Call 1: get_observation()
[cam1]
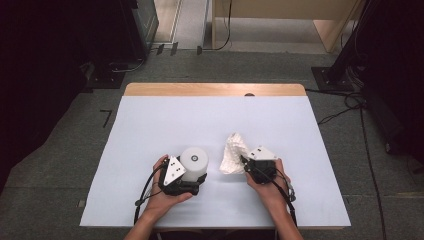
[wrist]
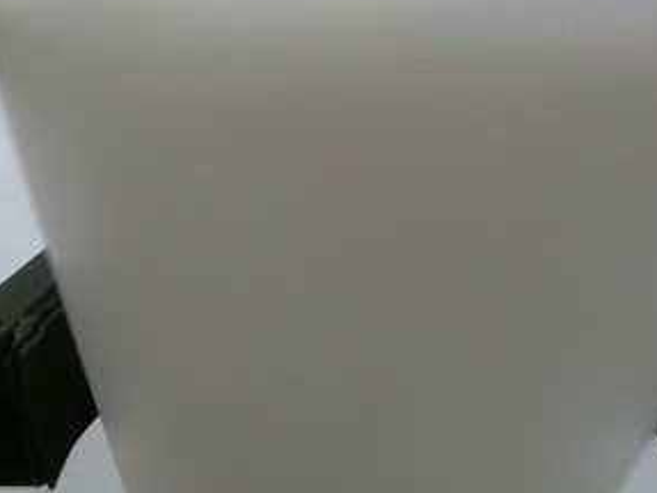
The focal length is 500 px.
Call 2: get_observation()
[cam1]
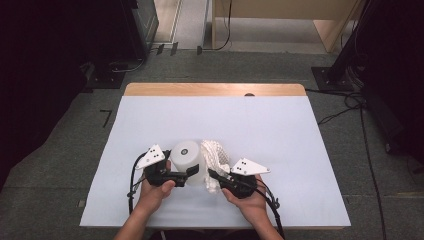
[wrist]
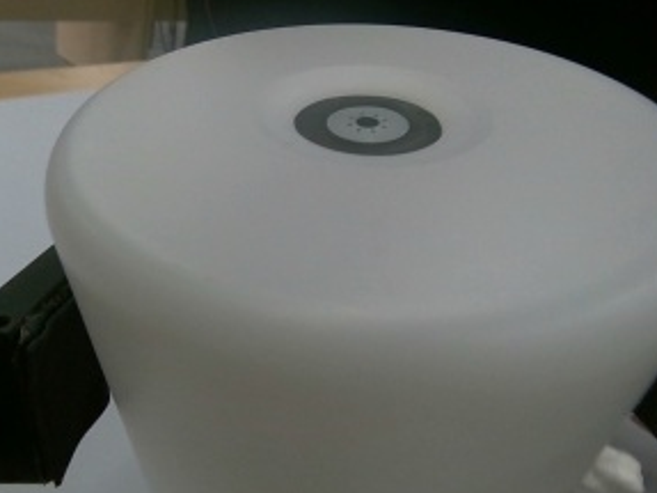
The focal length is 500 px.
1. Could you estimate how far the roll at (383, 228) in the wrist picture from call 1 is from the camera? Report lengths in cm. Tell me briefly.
About 5.6 centimeters from the camera.
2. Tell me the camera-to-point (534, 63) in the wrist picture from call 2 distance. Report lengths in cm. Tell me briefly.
Its depth is about 7.6 centimeters.
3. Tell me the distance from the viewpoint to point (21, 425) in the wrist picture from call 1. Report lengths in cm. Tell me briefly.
It's about 6.6 centimeters away.
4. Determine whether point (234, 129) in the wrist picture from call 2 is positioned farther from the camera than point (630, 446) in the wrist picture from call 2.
no
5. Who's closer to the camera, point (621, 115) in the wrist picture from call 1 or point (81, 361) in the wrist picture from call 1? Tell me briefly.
Point (621, 115) in the wrist picture from call 1 is the nearer one.
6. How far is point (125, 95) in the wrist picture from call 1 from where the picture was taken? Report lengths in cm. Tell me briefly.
About 5.1 centimeters.
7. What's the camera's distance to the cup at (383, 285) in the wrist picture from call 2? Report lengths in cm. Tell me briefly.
That's 4.4 centimeters.
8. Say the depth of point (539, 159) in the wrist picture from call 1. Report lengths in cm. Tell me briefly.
Somewhere near 5.4 centimeters.
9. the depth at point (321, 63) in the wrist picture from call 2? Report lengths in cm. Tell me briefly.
Point (321, 63) in the wrist picture from call 2 sits about 7.3 centimeters away.
